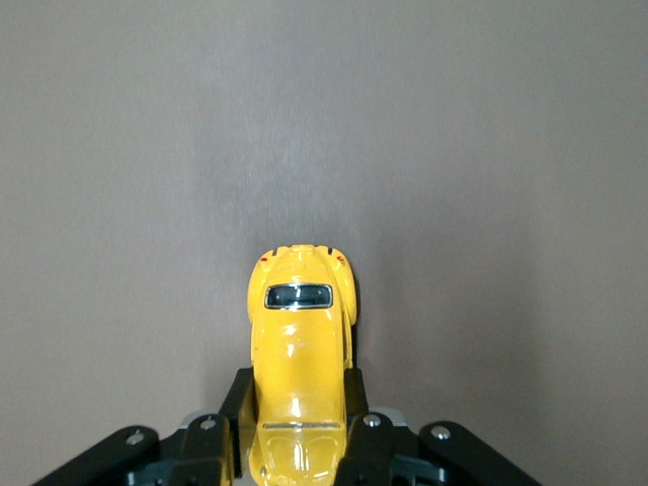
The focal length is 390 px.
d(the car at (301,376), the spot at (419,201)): 0.095 m.
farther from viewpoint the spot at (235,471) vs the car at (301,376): The car at (301,376).
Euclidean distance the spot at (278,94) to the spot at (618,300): 0.185 m.
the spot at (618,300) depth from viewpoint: 0.178 m.
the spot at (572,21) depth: 0.183 m.
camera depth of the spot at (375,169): 0.184 m.
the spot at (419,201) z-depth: 0.183 m.
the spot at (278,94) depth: 0.187 m.
